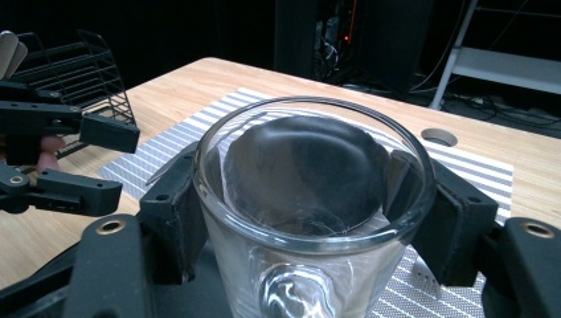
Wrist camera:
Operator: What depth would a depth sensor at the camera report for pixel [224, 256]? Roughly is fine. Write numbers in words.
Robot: three inches
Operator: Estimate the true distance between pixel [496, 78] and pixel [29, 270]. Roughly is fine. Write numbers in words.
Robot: seventy-four inches
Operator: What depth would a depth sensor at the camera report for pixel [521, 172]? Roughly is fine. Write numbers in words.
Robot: fourteen inches
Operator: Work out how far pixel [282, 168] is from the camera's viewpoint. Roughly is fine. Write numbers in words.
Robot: five inches
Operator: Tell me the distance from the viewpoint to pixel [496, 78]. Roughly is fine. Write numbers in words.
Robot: fifty-eight inches
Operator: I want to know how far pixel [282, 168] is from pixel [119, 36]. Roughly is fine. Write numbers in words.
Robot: forty-seven inches
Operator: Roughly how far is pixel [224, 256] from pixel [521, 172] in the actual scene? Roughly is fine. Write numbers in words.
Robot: seventeen inches
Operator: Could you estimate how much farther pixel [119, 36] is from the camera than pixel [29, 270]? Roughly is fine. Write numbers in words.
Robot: thirty-one inches
